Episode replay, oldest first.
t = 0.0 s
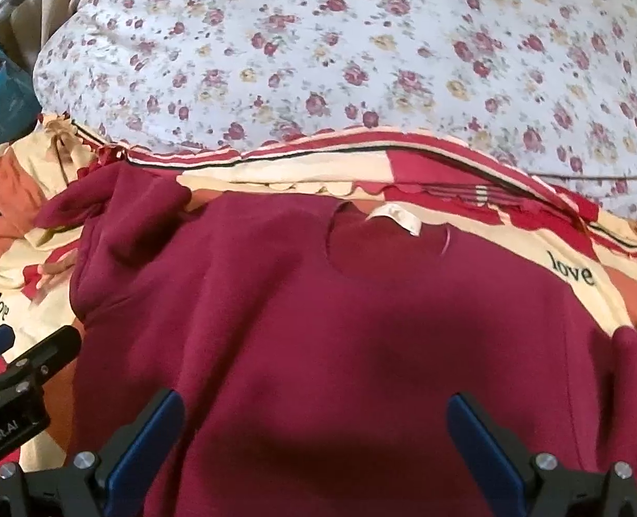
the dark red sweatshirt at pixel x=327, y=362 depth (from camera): 174 mm
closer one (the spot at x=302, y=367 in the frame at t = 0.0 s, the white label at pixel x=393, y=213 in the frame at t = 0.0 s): The spot at x=302, y=367 in the frame at t = 0.0 s
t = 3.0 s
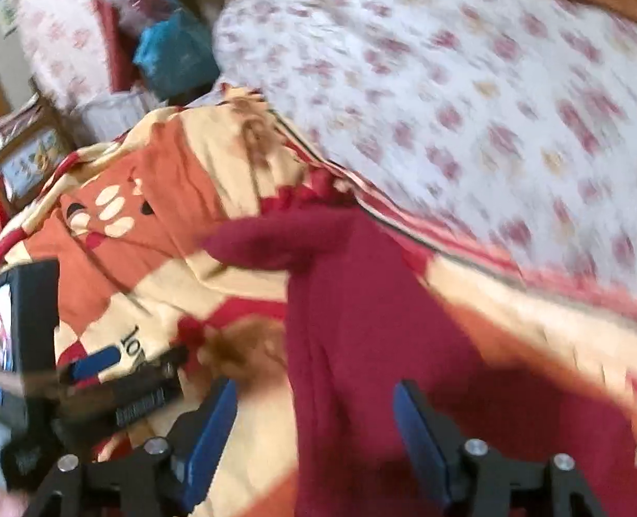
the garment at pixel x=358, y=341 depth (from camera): 200 mm
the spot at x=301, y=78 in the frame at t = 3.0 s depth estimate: 420 mm
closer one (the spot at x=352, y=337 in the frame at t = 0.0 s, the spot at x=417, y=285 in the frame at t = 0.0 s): The spot at x=352, y=337 in the frame at t = 0.0 s
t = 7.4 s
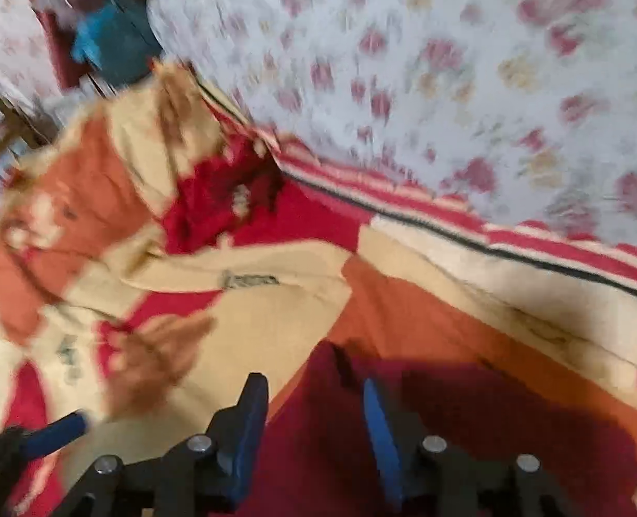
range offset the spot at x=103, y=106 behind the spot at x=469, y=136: 168 mm
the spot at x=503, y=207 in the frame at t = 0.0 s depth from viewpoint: 309 mm
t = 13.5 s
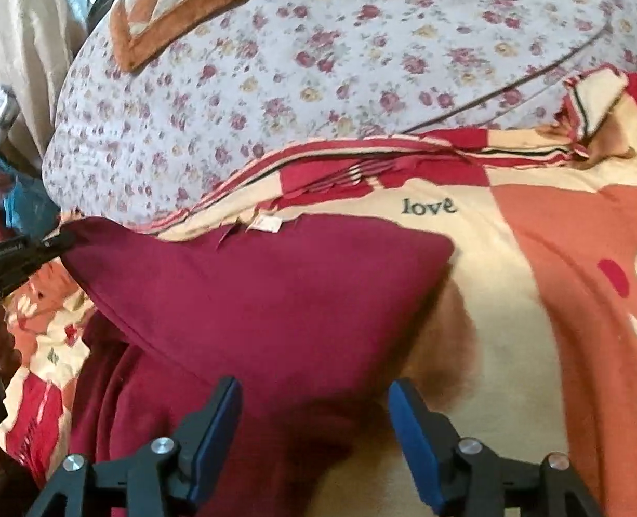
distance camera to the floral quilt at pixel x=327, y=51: 362 mm
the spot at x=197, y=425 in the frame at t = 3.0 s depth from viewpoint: 80 mm
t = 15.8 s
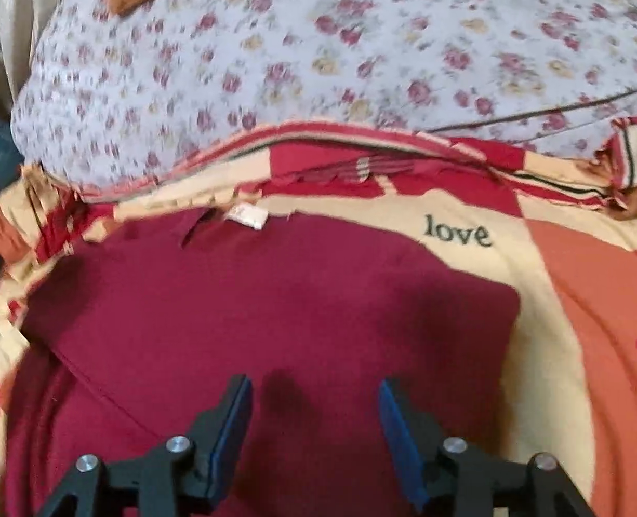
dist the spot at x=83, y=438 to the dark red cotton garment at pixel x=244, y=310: 140 mm
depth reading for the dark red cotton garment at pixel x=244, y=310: 180 mm
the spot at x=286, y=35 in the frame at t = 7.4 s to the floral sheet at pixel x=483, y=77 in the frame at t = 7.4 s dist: 204 mm
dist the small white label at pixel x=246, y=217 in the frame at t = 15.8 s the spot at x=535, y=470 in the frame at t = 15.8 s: 263 mm
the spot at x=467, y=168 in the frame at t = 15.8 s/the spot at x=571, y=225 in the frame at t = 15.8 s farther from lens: The spot at x=467, y=168 in the frame at t = 15.8 s
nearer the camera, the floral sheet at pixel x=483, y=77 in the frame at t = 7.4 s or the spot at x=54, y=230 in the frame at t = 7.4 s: The floral sheet at pixel x=483, y=77 in the frame at t = 7.4 s
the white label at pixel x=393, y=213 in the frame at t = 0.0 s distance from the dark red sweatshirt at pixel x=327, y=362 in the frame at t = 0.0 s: 145 mm
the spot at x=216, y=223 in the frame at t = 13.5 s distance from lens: 468 mm
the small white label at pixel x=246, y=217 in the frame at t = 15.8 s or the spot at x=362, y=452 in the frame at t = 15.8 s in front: The spot at x=362, y=452 in the frame at t = 15.8 s
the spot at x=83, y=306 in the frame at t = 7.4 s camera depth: 256 mm
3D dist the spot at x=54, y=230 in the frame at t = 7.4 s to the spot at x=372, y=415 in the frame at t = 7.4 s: 377 mm
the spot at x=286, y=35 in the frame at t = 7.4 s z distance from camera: 271 mm
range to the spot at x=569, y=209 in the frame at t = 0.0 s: 276 mm
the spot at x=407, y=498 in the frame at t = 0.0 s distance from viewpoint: 113 mm
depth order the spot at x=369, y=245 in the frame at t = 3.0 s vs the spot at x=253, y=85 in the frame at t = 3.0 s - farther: The spot at x=253, y=85 in the frame at t = 3.0 s
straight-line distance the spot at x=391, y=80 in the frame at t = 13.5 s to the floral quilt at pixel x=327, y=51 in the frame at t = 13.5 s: 98 mm
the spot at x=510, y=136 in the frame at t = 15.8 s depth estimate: 268 mm
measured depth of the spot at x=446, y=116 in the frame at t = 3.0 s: 301 mm
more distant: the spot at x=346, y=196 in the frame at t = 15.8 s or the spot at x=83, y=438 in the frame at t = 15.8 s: The spot at x=346, y=196 in the frame at t = 15.8 s
